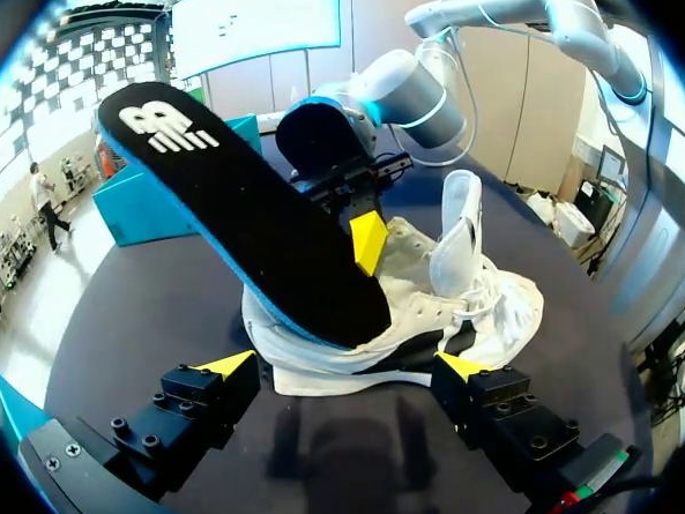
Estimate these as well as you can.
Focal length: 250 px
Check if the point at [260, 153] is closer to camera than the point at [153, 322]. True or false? false
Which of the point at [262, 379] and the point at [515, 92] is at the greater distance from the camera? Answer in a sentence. The point at [515, 92] is the more distant one.
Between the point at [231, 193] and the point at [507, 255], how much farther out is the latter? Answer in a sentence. Depth difference is 0.220 meters.
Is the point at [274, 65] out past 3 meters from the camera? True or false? false
